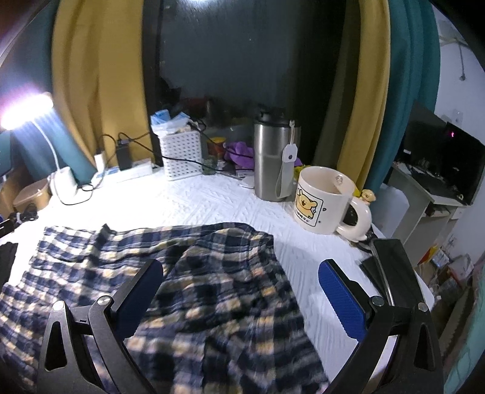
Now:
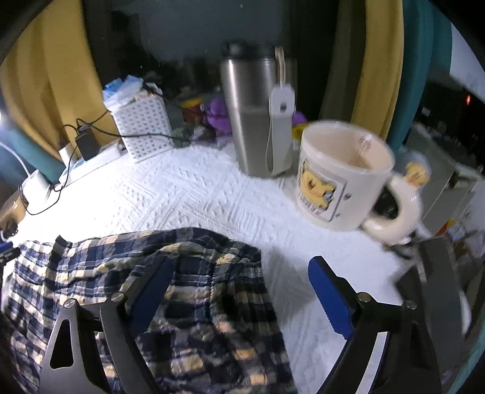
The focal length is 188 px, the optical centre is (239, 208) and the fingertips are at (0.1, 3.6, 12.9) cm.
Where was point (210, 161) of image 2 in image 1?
[233, 187]
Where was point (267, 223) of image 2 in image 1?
[275, 227]
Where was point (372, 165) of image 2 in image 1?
[343, 193]
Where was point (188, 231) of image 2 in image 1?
[231, 224]
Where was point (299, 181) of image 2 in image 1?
[296, 201]
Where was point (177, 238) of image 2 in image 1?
[224, 227]
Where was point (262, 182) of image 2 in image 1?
[271, 203]
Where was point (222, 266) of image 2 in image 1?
[255, 241]
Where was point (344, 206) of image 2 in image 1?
[323, 216]
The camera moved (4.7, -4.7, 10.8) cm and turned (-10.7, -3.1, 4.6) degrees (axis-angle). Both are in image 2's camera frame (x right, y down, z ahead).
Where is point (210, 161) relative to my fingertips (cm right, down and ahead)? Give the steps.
Match in image 1: (233, 187)
Lens distortion: small
Without the rotation = (233, 187) rotated by (10.7, 3.1, -4.6) degrees = (240, 150)
Disparity in x = 240 − 210 = 30 px
Pixels from centre = 240 − 239 = 1 px
Depth = (focal length × move right − pixels from centre × move ahead) / disparity = (188 × 4.7 − 1 × 10.8) / 30 = (883.6 − 10.8) / 30 = 872.8 / 30 = 29.1 cm
Right of the camera ≈ -4.8 cm
Down from the camera ≈ -7.6 cm
Offset = (right, down, depth) − fingertips = (-4.8, -7.6, 29.1) − (0.1, 3.6, 12.9) = (-4.9, -11.2, 16.2) cm
If I closed now, would that point be between the fingertips? no
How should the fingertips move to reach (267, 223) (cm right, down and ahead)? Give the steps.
Match in image 1: (275, 227)
Lens distortion: small
Without the rotation = (275, 227) rotated by (10.7, 3.1, -4.6) degrees = (286, 188)
Disparity in y = 188 − 223 = -35 px
Pixels from centre = 188 − 208 = -20 px
Depth = (focal length × move down − pixels from centre × move ahead) / disparity = (188 × (-4.7) − (-20) × 10.8) / (-35) = (-883.6 − (-216)) / (-35) = -667.6 / (-35) = 19.1 cm
Right of the camera = (x − centre x) × depth / focal length = (267 − 239) × 19.1 / 188 = 2.8 cm
Down from the camera = (y − centre y) × depth / focal length = (223 − 208) × 19.1 / 188 = 1.5 cm
Offset = (right, down, depth) − fingertips = (2.8, 1.5, 19.1) − (0.1, 3.6, 12.9) = (2.7, -2.1, 6.2) cm
If I closed now, would that point be between the fingertips? no
